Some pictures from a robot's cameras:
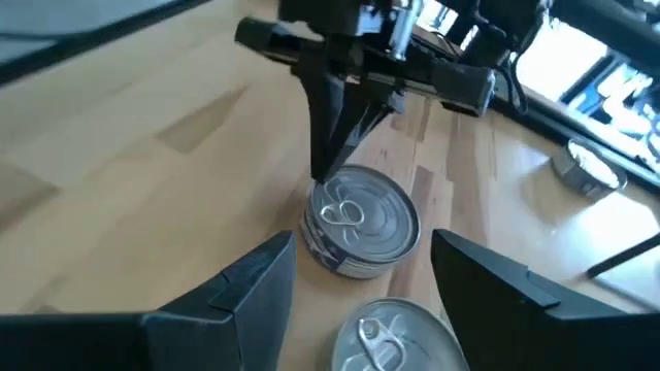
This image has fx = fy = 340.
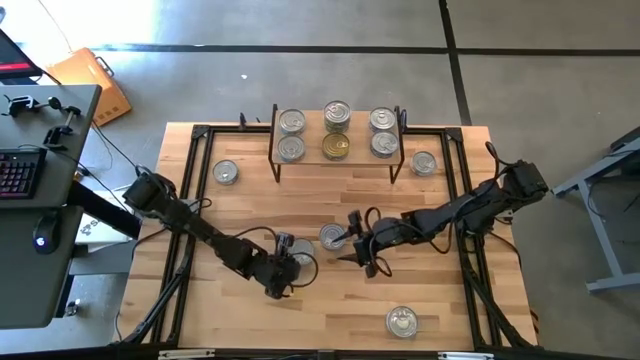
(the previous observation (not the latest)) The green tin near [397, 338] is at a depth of 19.2 cm.
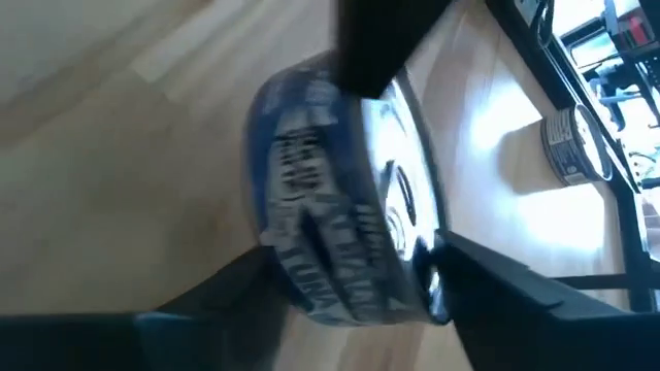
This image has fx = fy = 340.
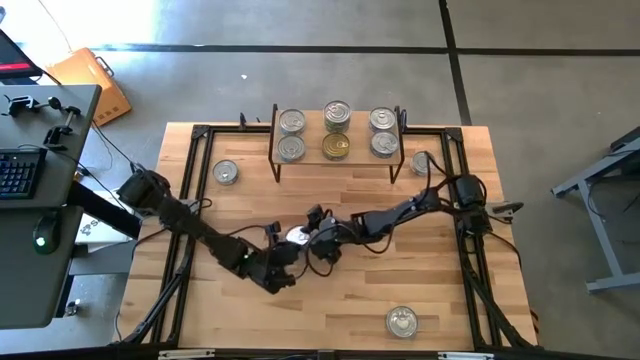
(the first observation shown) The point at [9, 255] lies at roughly 17.6 cm from the camera.
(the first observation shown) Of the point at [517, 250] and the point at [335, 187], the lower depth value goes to the point at [335, 187].
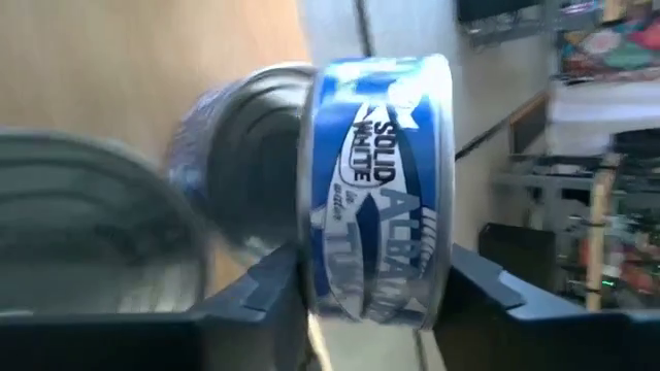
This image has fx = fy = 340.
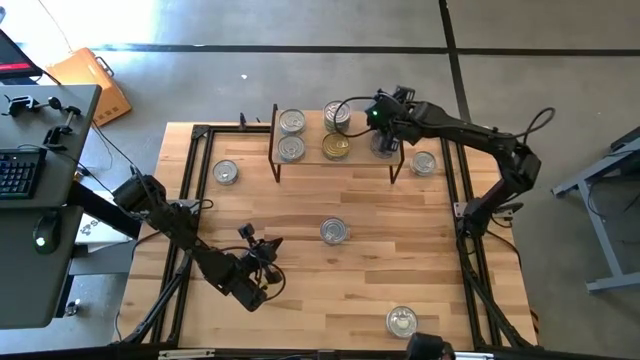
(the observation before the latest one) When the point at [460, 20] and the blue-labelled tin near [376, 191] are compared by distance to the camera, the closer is the blue-labelled tin near [376, 191].
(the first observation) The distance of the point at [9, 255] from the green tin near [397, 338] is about 21.4 cm.
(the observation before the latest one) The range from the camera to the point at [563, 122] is 438.0 cm.
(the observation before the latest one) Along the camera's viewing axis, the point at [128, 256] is 24.5 cm out.
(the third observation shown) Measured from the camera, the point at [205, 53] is 13.6 cm away.
